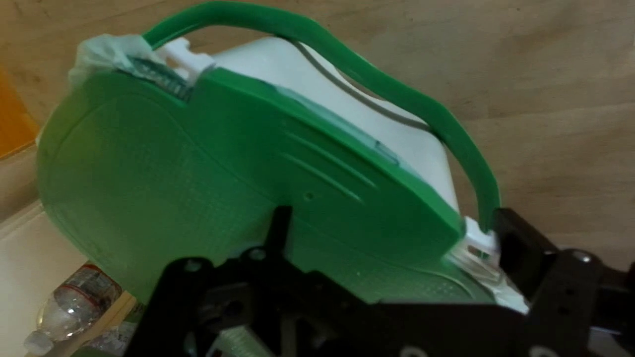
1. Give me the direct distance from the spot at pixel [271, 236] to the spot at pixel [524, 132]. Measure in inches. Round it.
I get 12 inches.
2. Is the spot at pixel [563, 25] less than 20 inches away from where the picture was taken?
Yes
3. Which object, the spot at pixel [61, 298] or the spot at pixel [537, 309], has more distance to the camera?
Farther: the spot at pixel [61, 298]
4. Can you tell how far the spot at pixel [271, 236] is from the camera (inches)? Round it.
Estimated at 5 inches.
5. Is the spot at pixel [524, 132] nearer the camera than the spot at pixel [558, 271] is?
No
